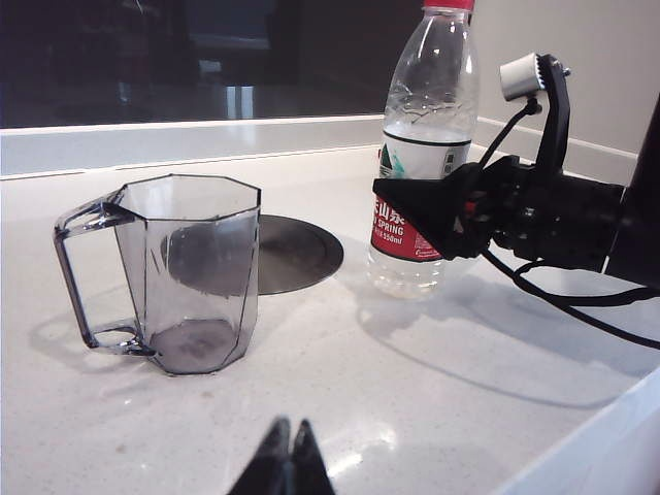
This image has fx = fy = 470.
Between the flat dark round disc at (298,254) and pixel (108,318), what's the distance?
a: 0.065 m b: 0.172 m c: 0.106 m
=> b: 0.172 m
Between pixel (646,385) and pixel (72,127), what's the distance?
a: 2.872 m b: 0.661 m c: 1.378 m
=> b: 0.661 m
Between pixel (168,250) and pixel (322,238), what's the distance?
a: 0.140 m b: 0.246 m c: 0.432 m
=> b: 0.246 m
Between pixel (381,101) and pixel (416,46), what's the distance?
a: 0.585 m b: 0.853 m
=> a: 0.585 m
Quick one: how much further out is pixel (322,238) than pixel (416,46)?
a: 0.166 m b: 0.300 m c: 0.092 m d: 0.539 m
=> a: 0.166 m
